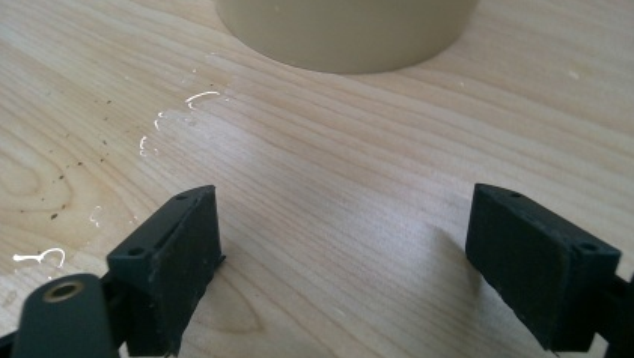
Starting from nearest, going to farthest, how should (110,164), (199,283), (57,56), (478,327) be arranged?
(199,283), (478,327), (110,164), (57,56)

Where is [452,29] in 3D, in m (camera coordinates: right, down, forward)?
(0.059, -0.065, 0.142)

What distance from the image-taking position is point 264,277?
0.099 meters

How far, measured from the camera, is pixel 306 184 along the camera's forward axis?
0.115 meters

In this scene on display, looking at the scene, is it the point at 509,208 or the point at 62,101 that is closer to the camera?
the point at 509,208

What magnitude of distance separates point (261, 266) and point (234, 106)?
0.067 m

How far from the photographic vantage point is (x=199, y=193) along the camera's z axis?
2.99 inches

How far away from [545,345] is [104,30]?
0.652 feet

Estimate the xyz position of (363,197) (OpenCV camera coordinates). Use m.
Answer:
(0.016, 0.006, 0.113)

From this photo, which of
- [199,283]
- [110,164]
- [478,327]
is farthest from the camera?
[110,164]

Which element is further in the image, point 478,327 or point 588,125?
point 588,125

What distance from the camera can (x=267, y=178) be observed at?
11.6cm

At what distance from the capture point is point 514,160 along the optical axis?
12.3 centimetres

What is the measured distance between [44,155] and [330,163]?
4.09 inches

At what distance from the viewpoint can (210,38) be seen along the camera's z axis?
5.99 inches

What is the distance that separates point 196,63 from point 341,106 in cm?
6.7

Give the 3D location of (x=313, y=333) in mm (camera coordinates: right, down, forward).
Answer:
(-1, 43, 92)

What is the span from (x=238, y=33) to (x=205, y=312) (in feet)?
0.389

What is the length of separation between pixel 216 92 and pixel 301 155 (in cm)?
4.8

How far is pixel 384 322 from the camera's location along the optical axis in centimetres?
9.4

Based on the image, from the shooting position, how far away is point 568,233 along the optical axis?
0.205 feet

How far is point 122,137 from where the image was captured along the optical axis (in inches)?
4.83

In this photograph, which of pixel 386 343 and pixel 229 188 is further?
pixel 229 188
